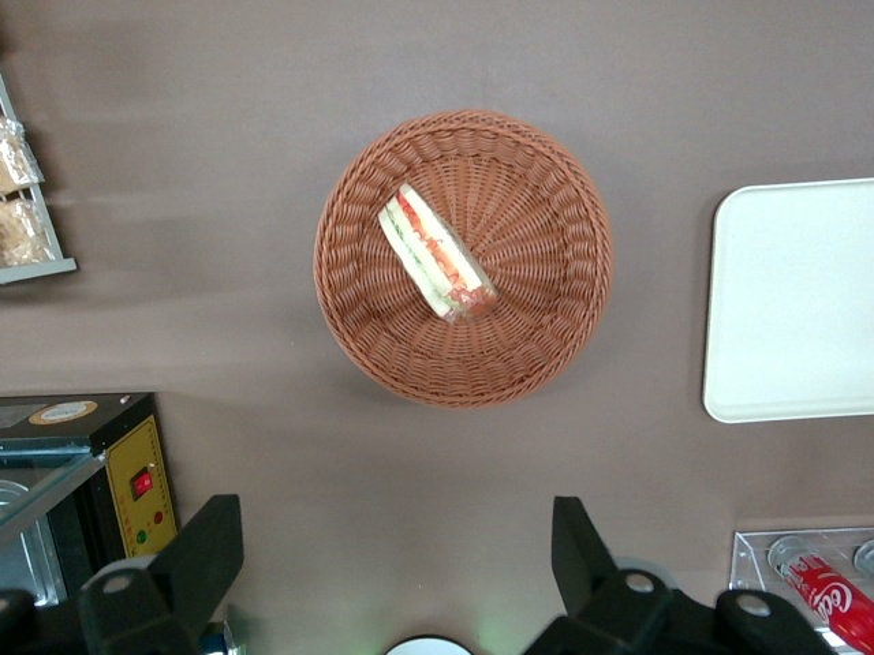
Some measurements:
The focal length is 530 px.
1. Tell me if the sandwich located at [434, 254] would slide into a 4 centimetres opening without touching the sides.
Nope.
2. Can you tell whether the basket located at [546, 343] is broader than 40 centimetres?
Nope.
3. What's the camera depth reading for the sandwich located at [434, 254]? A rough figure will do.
Looks like 47 centimetres.
